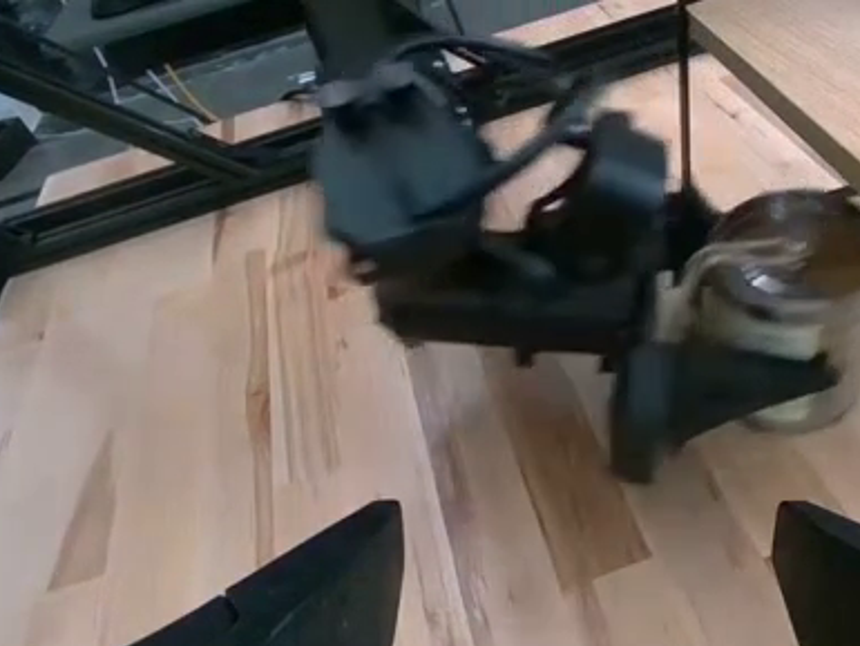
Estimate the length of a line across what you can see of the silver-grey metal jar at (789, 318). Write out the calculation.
Real size ≈ 11.5 cm
Endpoints: (784, 193), (794, 430)
Size in pixels = √((794 - 784)² + (430 - 193)²) = 237 px
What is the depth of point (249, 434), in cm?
44.1
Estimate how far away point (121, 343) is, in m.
0.53
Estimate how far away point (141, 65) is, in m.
0.90
